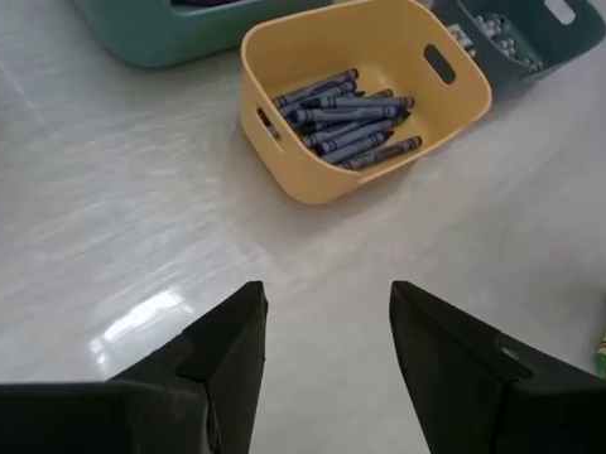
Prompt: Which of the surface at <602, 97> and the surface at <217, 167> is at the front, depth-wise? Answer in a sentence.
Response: The surface at <217, 167> is the nearer one.

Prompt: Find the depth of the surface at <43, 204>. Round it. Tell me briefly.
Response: Estimated at 21 centimeters.

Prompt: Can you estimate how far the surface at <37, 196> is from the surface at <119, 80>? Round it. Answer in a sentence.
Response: I'd say 9 centimeters.

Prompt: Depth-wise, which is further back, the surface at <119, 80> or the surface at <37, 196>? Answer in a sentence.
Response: The surface at <119, 80>, it's more distant.

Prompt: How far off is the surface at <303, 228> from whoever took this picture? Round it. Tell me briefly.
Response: Depth: 26 centimeters.

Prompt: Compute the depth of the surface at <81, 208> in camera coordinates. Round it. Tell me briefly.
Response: Looks like 22 centimeters.

